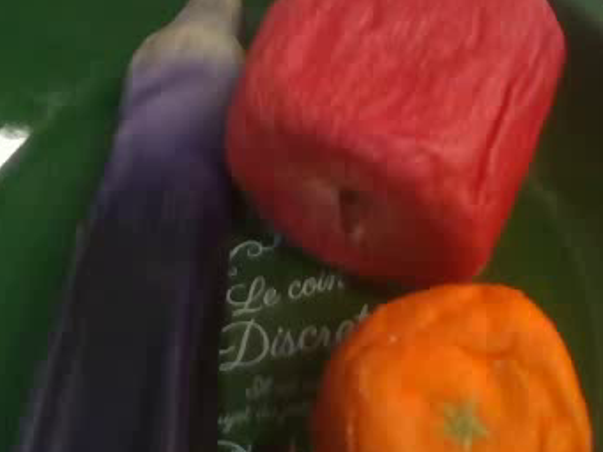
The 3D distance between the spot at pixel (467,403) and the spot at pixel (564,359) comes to 2 centimeters.
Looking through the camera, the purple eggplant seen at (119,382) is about 21 centimeters away.
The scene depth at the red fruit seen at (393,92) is 21 centimeters.
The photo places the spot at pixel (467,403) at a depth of 20 centimeters.
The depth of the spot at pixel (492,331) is 21 centimeters.
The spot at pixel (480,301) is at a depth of 21 centimeters.
